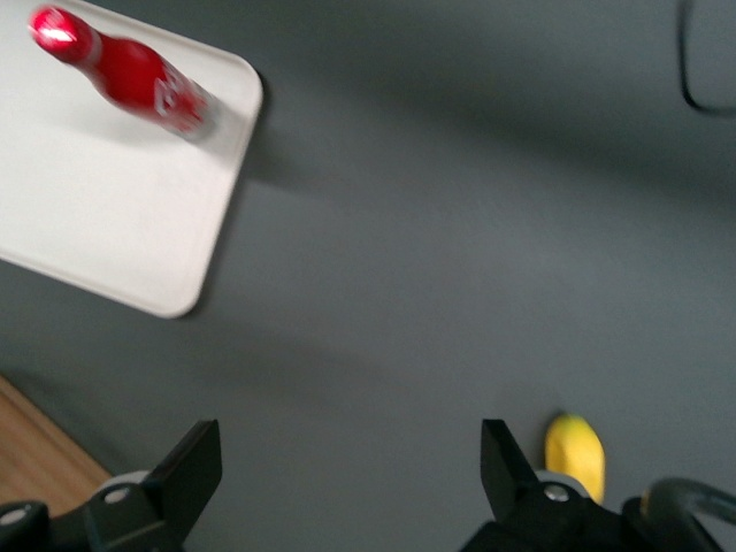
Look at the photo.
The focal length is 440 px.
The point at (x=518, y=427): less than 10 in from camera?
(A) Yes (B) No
(B)
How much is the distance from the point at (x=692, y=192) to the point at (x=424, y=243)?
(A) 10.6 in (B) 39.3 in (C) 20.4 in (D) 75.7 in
(A)
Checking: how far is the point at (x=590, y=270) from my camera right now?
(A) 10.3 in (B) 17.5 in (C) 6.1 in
(B)
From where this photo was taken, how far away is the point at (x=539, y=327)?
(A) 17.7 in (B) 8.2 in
(A)
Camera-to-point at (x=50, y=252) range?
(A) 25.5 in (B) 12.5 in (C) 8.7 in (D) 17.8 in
(D)
